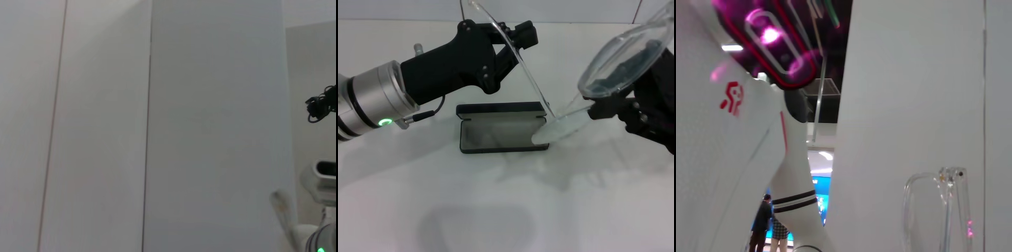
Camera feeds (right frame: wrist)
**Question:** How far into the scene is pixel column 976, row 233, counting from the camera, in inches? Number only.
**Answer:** 26.5

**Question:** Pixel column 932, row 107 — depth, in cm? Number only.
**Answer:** 76.1

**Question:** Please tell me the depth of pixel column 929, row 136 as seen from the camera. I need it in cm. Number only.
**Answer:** 74.8

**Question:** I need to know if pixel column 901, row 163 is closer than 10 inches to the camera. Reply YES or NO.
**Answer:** NO

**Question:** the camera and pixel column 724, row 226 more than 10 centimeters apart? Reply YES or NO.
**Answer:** YES

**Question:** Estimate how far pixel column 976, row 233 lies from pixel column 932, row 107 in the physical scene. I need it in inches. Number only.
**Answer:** 11.5

